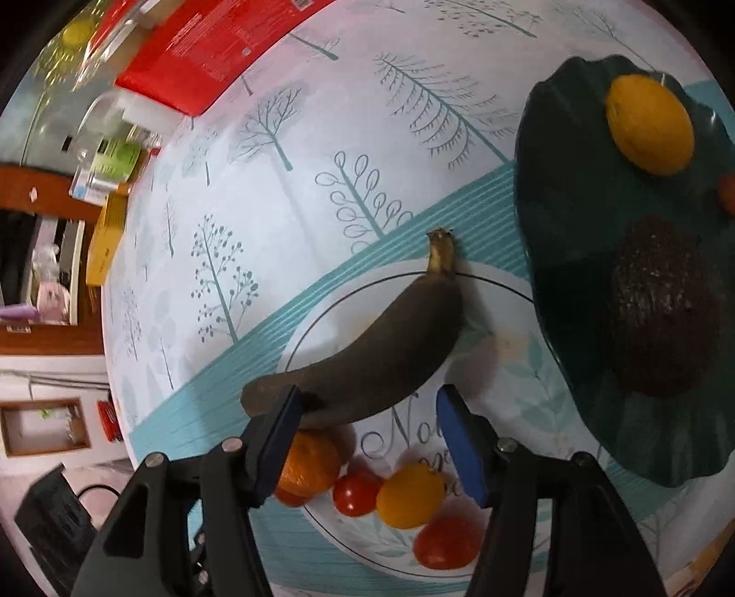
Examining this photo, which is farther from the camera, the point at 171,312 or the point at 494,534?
the point at 171,312

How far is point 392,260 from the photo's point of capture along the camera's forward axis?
14.2cm

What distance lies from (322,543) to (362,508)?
0.08 metres

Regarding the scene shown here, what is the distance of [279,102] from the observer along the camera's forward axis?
0.621 ft

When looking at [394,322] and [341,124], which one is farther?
[341,124]

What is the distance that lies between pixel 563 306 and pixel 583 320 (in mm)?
10

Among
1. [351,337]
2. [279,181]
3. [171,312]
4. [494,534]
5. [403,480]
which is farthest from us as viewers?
[171,312]

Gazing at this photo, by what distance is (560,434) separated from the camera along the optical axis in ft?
0.34

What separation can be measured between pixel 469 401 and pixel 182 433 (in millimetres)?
274

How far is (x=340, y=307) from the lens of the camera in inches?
6.04

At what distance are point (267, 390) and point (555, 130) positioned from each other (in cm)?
19.9

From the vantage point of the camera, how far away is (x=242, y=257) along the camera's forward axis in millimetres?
189

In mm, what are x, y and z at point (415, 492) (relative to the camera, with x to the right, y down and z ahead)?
(21, 79, 107)

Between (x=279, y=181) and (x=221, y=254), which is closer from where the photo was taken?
(x=279, y=181)

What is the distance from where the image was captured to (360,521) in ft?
0.47

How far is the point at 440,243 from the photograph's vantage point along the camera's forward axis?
4.84 inches

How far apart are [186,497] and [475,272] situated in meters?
0.15

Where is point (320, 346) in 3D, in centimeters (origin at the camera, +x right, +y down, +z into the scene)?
(-2.7, 1.8, 15.8)

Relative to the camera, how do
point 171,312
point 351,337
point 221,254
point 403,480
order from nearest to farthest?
point 403,480 → point 351,337 → point 221,254 → point 171,312

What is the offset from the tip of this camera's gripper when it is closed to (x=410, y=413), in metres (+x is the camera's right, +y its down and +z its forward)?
(0.020, 0.013, 0.006)

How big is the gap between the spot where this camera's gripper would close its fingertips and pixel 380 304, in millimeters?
45

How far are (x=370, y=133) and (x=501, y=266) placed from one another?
0.12 m

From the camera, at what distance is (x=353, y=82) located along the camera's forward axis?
15.9cm

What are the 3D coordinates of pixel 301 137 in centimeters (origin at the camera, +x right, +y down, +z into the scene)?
(-5.0, -13.2, 17.4)

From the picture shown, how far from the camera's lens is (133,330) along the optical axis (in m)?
0.29

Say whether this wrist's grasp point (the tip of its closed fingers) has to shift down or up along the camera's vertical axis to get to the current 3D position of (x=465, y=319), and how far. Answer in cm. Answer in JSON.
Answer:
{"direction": "up", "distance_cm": 3.5}

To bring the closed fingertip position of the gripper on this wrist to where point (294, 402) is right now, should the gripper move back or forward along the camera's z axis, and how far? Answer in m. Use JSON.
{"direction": "back", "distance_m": 0.018}
